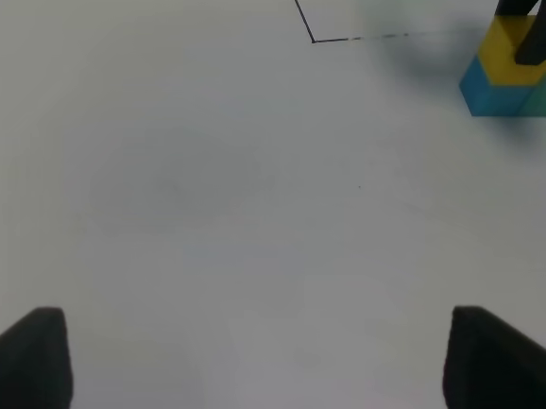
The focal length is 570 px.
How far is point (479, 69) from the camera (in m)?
0.493
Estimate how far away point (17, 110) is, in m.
0.456
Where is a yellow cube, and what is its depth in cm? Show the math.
Pixel: (506, 31)
Opposite edges: (511, 16), (511, 85)
Size in pixels = 85 − 16 = 69 px
Real size ≈ 5.5 cm
Distance = focal length × real size ÷ size in pixels = 570 × 5.5 ÷ 69 = 45.4 cm
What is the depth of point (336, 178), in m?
0.445
